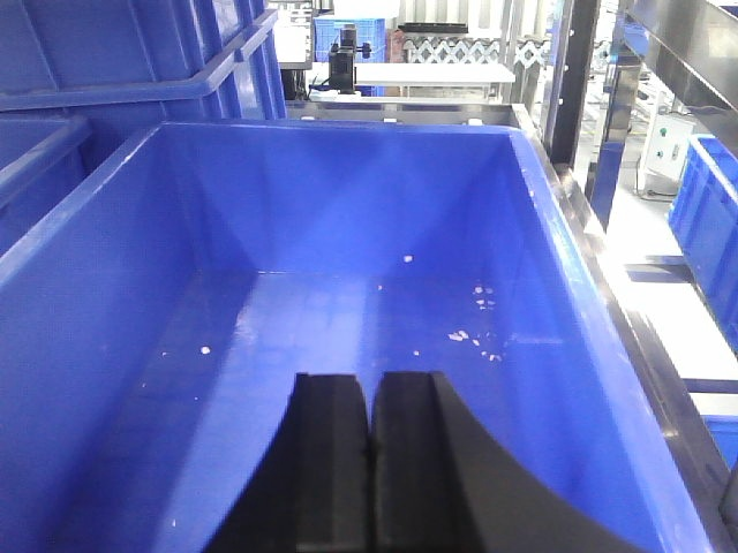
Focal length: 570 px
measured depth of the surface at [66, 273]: 15 inches
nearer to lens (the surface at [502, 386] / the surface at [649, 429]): The surface at [649, 429]
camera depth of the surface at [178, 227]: 23 inches
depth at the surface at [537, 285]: 16 inches
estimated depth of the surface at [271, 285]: 24 inches
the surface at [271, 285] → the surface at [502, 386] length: 10 inches
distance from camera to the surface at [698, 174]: 38 inches
